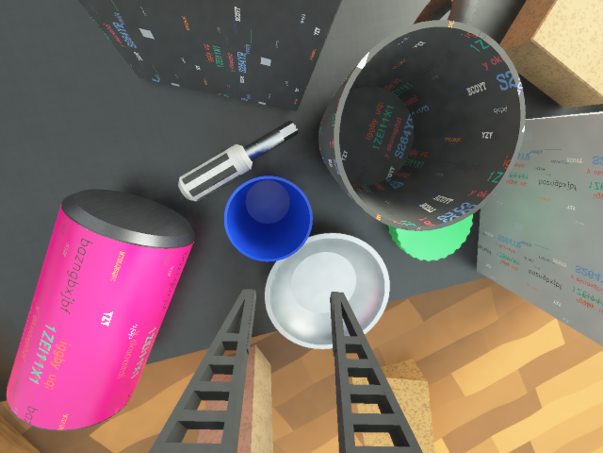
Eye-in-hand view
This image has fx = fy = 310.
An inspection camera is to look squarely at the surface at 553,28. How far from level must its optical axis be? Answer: approximately 90 deg
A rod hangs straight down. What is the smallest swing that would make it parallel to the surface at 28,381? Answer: approximately 65 deg
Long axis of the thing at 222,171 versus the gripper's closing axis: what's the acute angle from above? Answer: approximately 31 deg
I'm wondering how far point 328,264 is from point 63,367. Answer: approximately 16 cm
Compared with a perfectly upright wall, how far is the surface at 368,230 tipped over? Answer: approximately 90 deg
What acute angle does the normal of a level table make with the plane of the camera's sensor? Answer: approximately 73 deg
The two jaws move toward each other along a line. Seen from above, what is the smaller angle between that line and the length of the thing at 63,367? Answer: approximately 67 deg
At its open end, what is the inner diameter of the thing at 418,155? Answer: approximately 8 cm
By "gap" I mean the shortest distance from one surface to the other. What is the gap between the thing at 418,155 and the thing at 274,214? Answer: approximately 2 cm
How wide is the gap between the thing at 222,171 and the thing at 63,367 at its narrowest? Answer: approximately 1 cm
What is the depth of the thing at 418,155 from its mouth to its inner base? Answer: approximately 8 cm
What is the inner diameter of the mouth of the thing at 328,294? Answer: approximately 8 cm
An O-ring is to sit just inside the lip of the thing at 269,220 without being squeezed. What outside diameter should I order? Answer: approximately 4 cm
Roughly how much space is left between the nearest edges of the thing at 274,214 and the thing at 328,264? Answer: approximately 1 cm
